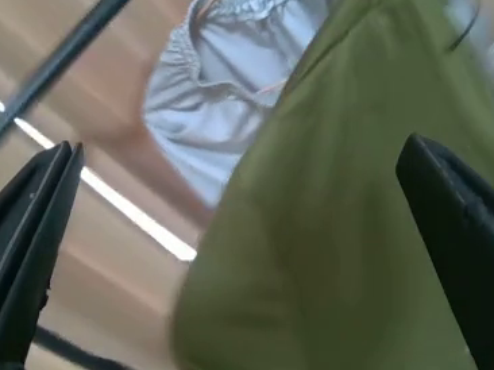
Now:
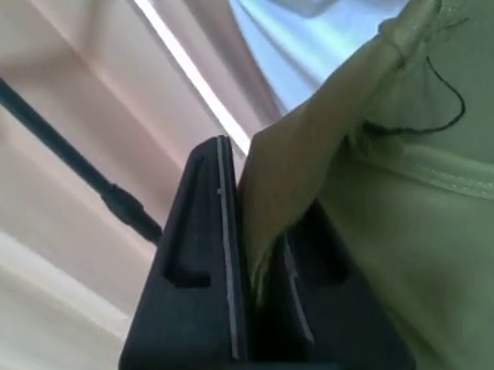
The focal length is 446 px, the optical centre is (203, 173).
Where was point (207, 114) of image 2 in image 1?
[172, 257]
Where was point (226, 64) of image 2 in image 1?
[177, 209]
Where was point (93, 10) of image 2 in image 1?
hidden
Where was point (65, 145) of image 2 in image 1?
[46, 333]
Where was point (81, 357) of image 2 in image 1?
out of view
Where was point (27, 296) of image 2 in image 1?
out of view
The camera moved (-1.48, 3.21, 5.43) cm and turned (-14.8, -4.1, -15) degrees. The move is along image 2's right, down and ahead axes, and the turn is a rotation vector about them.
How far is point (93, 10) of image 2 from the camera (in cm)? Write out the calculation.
Match in image 1: hidden, so can't triangulate
Estimated depth ≈ 61.2 cm
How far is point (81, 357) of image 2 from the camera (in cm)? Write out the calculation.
Match in image 1: out of view, so can't triangulate
Estimated depth ≈ 106.5 cm
